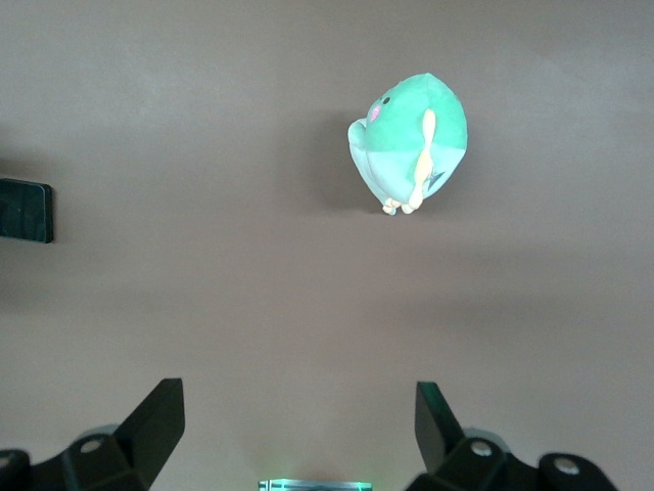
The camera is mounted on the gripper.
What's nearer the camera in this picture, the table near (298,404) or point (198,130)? Point (198,130).
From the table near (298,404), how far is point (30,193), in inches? About 20 inches.
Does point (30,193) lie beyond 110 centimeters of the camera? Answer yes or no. No.
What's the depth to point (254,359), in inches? About 24 inches.
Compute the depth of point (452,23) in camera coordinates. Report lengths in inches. About 20 inches.
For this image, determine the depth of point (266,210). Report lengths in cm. About 57 centimeters.
